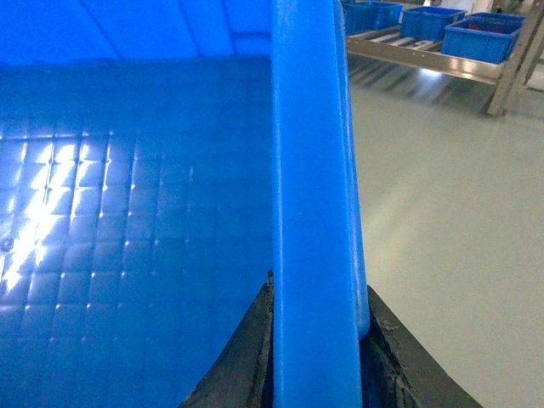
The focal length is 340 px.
What distance separates the point at (377,378) from the camera? [cm]
7.3 centimetres
What depth would a depth sensor at the camera report for the point at (97,237)? [cm]
23.5 centimetres
Could you estimate how far the point at (76,337) is from the camera? [cm]
21.6 centimetres
